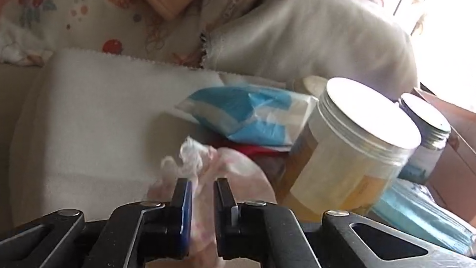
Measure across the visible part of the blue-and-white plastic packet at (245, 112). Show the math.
Actual span ~ 4.7 cm
Edge pixels: (241, 143), (249, 85)
Span in pixels = sqrt((249 - 241)**2 + (143 - 85)**2) = 59 px
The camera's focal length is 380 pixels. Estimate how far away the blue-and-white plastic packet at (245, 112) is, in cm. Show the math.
Depth = focal length * actual span / span in pixels = 380 * 4.7 / 59 = 30.3 cm
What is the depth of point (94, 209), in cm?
21.3
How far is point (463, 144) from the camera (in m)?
0.354
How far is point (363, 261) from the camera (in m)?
0.069
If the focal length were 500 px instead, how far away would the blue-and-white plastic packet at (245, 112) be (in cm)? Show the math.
Depth = focal length * actual span / span in pixels = 500 * 4.7 / 59 = 39.8 cm
